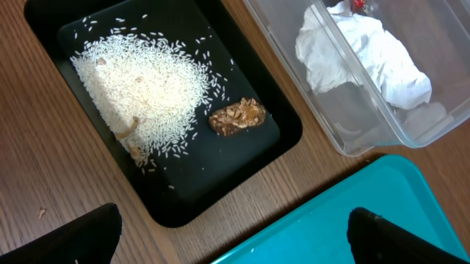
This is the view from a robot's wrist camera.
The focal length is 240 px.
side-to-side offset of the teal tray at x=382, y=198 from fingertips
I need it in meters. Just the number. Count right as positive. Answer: 0.195
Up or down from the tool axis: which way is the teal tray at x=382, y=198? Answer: down
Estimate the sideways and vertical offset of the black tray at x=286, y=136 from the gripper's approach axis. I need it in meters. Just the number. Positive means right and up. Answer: 0.062, -0.059
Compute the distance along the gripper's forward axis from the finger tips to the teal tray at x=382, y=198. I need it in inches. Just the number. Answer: 6.9
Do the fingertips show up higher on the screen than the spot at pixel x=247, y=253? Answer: yes
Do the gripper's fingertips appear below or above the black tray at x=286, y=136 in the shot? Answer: below
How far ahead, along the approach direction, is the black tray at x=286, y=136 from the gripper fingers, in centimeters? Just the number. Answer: 18.9
